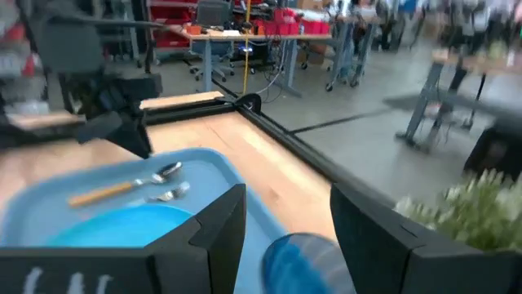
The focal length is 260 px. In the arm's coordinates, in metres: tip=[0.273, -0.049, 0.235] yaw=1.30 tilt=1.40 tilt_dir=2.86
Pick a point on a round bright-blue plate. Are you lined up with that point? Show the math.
Round bright-blue plate: at (122, 229)
Going straight down, the gripper lands: below the image
Offset right in the image ≈ -0.192 m
Offset up in the image ≈ 0.172 m
Image right, in the arm's axes = (cos(yaw), sin(yaw)) = (cos(1.30), sin(1.30)) = (0.267, 0.964)
Image up, in the arm's axes = (-sin(yaw), cos(yaw)) = (-0.964, 0.267)
Move = offset right * image right + offset up * image up = -0.192 * (0.267, 0.964) + 0.172 * (-0.964, 0.267) = (-0.217, -0.139) m
Goal = tip + move = (0.273, -0.049) + (-0.217, -0.139) = (0.056, -0.188) m
Distance to move = sqrt((-0.217)^2 + (-0.139)^2) = 0.258 m
Lined up (within 0.02 m)? 0.258 >= 0.02, so no
